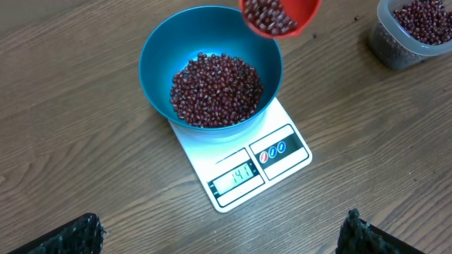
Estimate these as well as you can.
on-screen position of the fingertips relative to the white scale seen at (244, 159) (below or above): Below.
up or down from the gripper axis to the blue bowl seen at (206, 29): Up.
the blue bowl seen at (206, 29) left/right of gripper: Left.
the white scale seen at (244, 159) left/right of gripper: Right.
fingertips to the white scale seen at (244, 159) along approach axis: 0.223 m.
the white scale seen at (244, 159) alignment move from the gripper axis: Right 0.027 m, then down 0.102 m.
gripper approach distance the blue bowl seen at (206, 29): 0.301 m.
